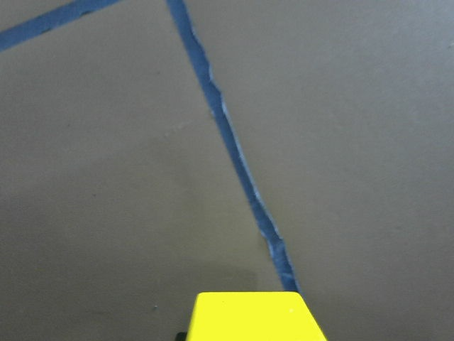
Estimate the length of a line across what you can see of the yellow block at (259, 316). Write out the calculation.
Real size ≈ 5.1 cm
Edge pixels: (192, 316), (312, 316)
Size in the image = 312 - 192 = 120 px
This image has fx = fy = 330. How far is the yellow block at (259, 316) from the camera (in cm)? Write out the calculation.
Depth = focal length · real size / size in the image = 330 · 5.1 / 120 = 14.0 cm
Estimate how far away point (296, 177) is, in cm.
18.5
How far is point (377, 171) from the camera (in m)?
0.187
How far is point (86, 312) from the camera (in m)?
0.182
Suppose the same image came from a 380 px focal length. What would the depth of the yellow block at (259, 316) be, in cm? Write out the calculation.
Depth = focal length · real size / size in the image = 380 · 5.1 / 120 = 16.1 cm
